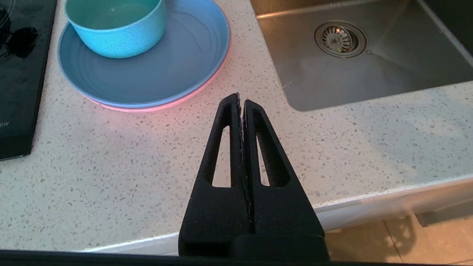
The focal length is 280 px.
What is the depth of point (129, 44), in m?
0.323
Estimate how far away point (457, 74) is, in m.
0.576
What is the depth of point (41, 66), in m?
0.358
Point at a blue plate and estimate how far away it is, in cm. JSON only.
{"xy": [145, 80], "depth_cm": 33.5}
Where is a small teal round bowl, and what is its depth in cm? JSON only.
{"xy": [115, 4], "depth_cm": 36.8}
